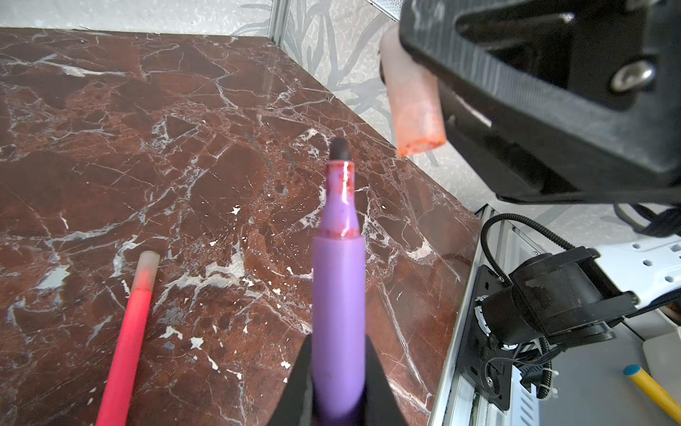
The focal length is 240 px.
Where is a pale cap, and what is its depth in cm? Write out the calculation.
Pixel: (412, 99)
Edge pixels: (387, 93), (437, 82)
Size in the image = √((437 − 387)² + (93 − 82)²) = 51 px
Real size ≈ 1.5 cm
Depth = focal length × real size ÷ size in the image = 240 × 1.5 ÷ 51 = 7.1 cm
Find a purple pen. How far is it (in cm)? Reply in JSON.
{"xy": [338, 288], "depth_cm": 6.0}
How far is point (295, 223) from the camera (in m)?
0.327
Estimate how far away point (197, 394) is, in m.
0.191
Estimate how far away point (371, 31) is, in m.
0.570
